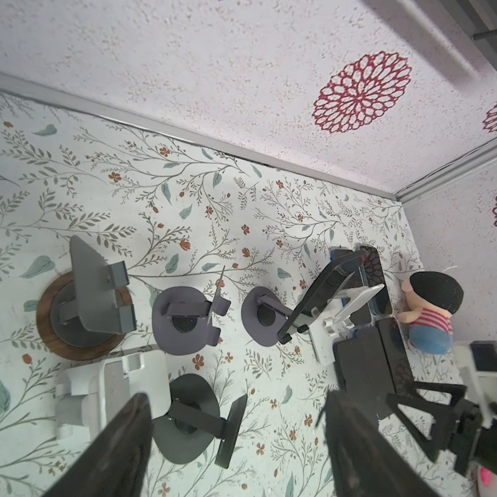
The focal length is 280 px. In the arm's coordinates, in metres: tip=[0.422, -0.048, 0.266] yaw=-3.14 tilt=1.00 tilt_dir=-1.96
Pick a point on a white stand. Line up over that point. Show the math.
White stand: at (95, 389)
Where the gripper would land: (113, 393)
Gap right in the picture ≈ -0.029 m
Gap up in the picture ≈ 0.004 m
Picture right, in the arm's axes = (cos(yaw), sin(yaw)) = (cos(-3.14), sin(-3.14)) = (-1.000, -0.002)
Picture up, in the arm's axes = (-sin(yaw), cos(yaw)) = (0.002, -1.000)
Move = gap right * picture right + gap up * picture up = -0.029 * (-1.000, -0.002) + 0.004 * (0.002, -1.000) = (0.029, -0.004) m
Goal = tip + move = (0.422, -0.048) + (0.029, -0.004) = (0.451, -0.052) m
Length of the move = sqrt(0.029^2 + (-0.004)^2) = 0.029 m
Lined up before moving (within 0.02 m)? 0.029 >= 0.02, so no
